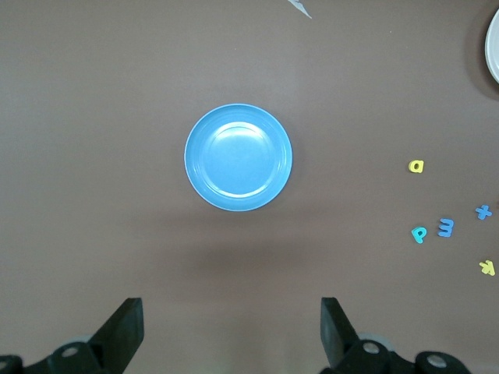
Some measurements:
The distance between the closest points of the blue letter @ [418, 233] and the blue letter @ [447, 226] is 2.7 cm.
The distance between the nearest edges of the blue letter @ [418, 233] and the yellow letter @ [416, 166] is 11.1 cm.
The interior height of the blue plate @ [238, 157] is 1.7 cm.
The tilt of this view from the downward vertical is 9 degrees.
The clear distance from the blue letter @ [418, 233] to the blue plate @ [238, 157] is 28.1 cm.
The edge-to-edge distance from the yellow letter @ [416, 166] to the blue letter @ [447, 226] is 10.8 cm.
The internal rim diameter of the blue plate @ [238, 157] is 18.4 cm.
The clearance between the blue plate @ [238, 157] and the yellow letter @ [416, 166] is 23.2 cm.
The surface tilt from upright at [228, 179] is 87 degrees.
